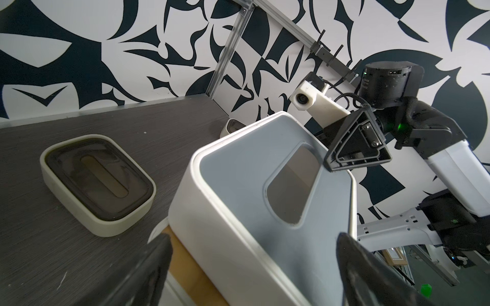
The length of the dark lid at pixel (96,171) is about 0.18m.
